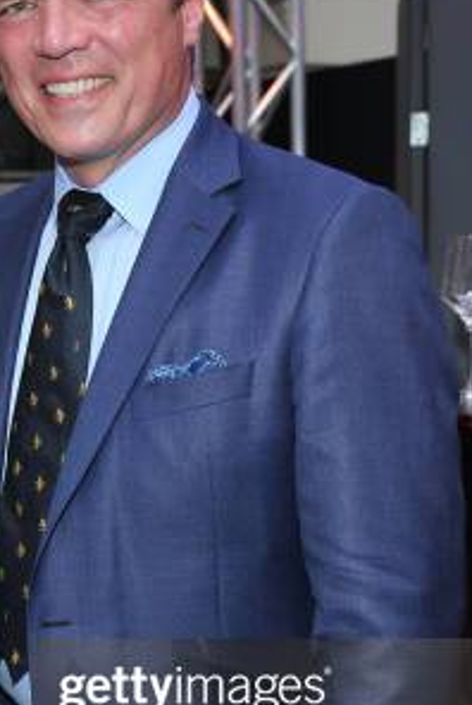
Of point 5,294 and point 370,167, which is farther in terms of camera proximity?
point 370,167

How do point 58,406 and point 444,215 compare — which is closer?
point 58,406

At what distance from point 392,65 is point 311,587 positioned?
18.9 feet

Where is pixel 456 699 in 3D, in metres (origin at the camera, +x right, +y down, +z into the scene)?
(0.38, 0.60, 2.26)

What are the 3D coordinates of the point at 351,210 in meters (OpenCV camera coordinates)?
(0.14, -0.17, 1.66)

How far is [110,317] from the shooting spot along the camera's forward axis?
181 centimetres

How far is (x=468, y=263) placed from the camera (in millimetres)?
2432

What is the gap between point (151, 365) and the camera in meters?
1.69

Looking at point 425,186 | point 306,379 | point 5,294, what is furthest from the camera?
point 425,186

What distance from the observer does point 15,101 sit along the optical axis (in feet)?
6.02

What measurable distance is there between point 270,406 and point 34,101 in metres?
0.55

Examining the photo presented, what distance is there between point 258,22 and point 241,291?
18.3ft

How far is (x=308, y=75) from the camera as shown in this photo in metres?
7.65

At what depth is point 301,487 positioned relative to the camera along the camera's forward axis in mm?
1597

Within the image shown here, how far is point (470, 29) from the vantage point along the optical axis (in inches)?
198

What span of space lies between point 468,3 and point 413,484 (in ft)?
12.3

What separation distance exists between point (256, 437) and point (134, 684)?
38 centimetres

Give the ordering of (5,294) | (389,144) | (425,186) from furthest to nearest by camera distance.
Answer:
(389,144) > (425,186) > (5,294)

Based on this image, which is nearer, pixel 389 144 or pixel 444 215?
pixel 444 215

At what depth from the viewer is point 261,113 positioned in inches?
263

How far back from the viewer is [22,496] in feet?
6.03

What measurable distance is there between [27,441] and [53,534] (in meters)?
0.20

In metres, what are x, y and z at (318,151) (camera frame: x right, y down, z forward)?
(0.46, -1.13, 7.55)
